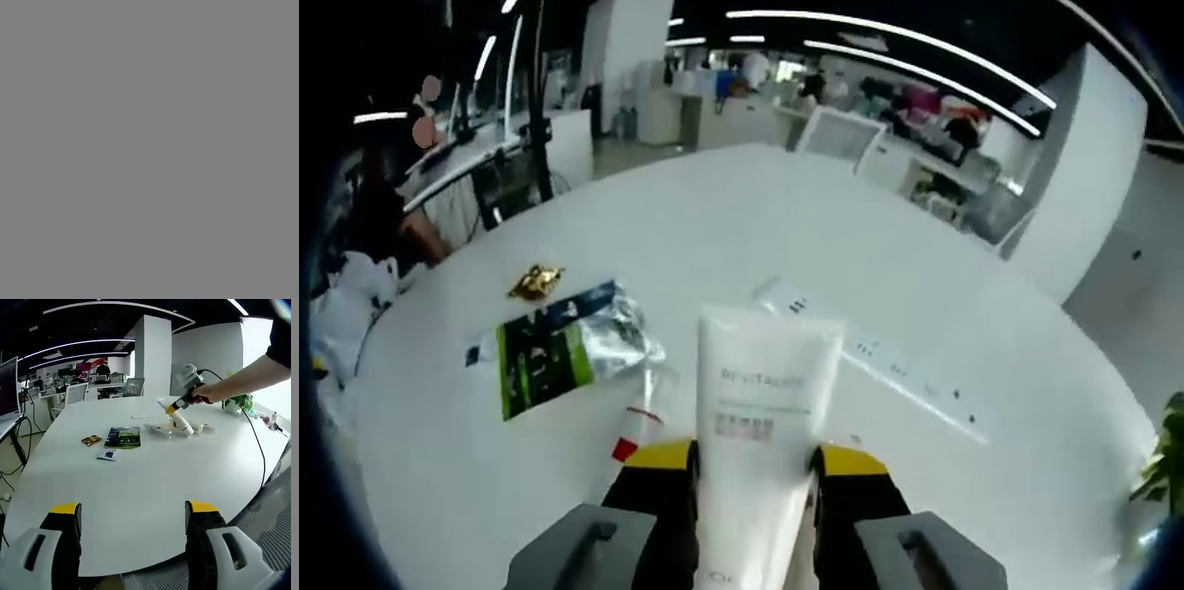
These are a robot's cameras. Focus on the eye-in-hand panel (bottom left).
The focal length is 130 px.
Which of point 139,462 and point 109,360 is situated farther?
point 109,360

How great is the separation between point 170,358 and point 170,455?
316.2 centimetres

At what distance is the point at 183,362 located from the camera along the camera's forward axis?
9.918 feet

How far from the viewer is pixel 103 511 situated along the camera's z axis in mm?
207

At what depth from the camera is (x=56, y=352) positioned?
316.3 centimetres

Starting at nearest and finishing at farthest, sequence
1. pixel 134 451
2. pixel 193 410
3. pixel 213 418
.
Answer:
pixel 134 451 < pixel 213 418 < pixel 193 410

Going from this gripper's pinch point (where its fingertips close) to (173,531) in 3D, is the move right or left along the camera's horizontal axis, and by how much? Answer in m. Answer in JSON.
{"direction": "right", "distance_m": 0.065}

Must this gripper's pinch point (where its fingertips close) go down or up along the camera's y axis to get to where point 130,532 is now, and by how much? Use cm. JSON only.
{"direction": "down", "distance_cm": 9.7}

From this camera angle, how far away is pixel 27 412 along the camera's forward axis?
167.4cm

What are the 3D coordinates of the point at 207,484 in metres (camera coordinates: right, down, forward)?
(0.149, 0.096, 0.272)

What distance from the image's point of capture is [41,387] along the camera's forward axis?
317.8 cm

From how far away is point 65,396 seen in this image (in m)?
1.354

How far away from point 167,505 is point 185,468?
0.125 meters

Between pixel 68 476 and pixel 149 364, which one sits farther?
pixel 149 364

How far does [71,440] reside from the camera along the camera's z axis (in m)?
0.421

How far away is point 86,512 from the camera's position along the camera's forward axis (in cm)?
19.9

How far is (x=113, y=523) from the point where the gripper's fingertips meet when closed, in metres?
0.117

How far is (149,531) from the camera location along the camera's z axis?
0.591 ft

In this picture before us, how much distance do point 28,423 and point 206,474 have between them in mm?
2997

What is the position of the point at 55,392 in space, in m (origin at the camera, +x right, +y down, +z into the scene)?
(-1.747, -1.047, 1.907)

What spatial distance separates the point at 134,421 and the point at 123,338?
5297 millimetres

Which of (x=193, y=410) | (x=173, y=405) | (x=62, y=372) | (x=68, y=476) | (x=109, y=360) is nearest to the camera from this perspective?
(x=68, y=476)

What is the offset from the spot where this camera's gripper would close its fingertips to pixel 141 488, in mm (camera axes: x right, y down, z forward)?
(6, 45, 138)

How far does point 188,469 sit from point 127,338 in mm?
5574

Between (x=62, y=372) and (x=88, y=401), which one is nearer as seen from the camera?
(x=88, y=401)

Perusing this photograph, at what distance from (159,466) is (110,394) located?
2330 mm

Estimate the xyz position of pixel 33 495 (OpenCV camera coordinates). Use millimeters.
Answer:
(-262, 123, 198)
